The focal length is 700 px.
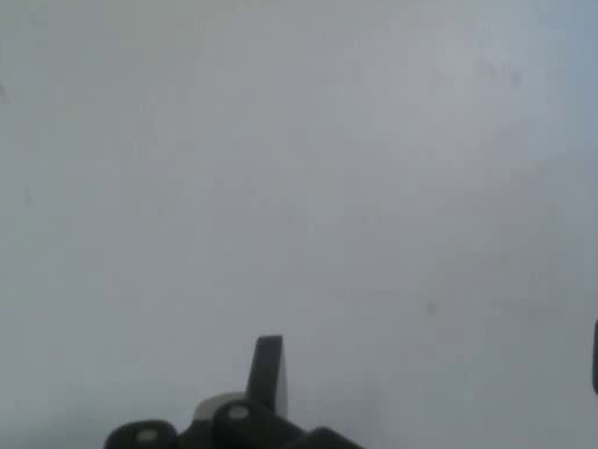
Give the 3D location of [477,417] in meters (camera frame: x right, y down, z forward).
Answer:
(0.082, 0.089, 0.323)

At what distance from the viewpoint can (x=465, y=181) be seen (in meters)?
0.326

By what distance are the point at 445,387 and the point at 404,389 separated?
0.064ft

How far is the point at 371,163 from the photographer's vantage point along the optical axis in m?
0.323

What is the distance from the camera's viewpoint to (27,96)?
313 millimetres

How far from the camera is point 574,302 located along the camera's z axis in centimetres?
32.8

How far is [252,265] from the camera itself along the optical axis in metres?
0.318

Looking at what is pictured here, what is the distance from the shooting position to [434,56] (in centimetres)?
32.7

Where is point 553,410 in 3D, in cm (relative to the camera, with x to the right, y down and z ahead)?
(11.8, 8.7, 32.6)

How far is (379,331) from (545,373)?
80 millimetres

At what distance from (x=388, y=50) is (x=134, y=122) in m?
0.120

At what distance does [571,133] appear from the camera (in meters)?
0.331

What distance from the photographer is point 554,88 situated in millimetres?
331

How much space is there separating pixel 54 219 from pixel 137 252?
0.038 meters

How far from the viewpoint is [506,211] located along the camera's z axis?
0.327 m

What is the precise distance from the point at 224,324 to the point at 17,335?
90mm

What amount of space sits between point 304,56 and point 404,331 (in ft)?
0.443

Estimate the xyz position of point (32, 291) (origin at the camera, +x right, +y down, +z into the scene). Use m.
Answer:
(-0.117, 0.029, 0.311)
